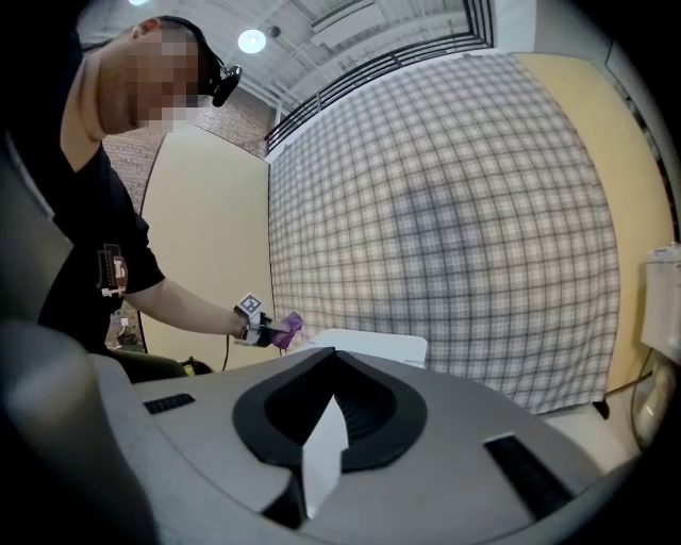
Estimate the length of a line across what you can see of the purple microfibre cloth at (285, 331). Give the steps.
Actual span ~ 12.9 cm
Edges: (275, 346), (297, 314)
Span in pixels = sqrt((297 - 275)**2 + (346 - 314)**2) = 39 px
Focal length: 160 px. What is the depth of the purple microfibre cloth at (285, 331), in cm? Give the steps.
Depth = focal length * actual span / span in pixels = 160 * 12.9 / 39 = 52.9 cm
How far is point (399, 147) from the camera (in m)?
0.589
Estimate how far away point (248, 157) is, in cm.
104.3
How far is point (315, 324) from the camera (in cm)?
89.0
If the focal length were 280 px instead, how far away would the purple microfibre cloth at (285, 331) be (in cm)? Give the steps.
Depth = focal length * actual span / span in pixels = 280 * 12.9 / 39 = 92.6 cm
